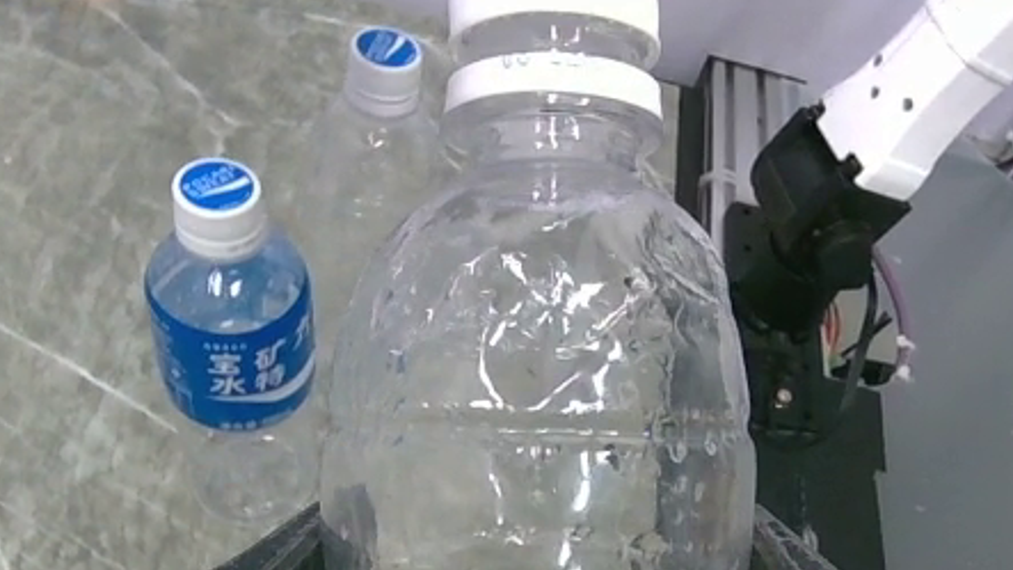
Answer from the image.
**A slot cut to match the width of the blue-labelled bottle near (227, 282) is used for the cap near (220, 225). Is the slot too wide or too narrow for it?**
Too wide

**Standing equally far from each, which of the cap near (220, 225) or the blue-labelled bottle near (227, 282) would call for the shorter focal length to fill the shot?**
The blue-labelled bottle

**If an object at the centre and the blue-labelled bottle near (227, 282) were listed from right to left, would the blue-labelled bottle near (227, 282) be listed after or before the centre object?**
After

